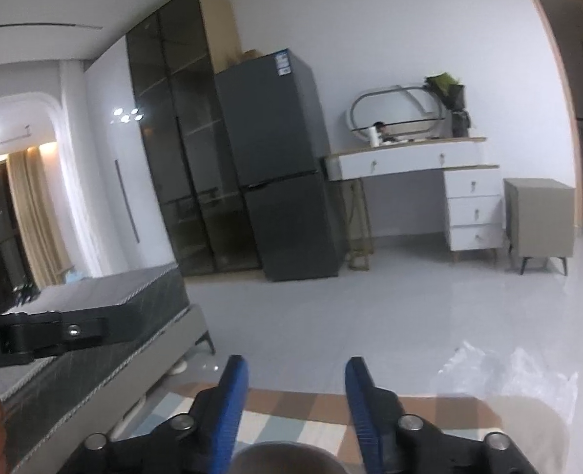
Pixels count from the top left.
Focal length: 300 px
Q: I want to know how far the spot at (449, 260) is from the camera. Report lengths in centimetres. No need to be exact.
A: Approx. 165 cm
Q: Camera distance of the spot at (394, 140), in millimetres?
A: Approx. 1795 mm
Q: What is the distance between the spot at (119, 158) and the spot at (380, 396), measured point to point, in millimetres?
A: Approx. 2748 mm
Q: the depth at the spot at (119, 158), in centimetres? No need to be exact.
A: Approx. 225 cm
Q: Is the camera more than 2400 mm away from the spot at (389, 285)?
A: No
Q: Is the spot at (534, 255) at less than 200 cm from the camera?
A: Yes
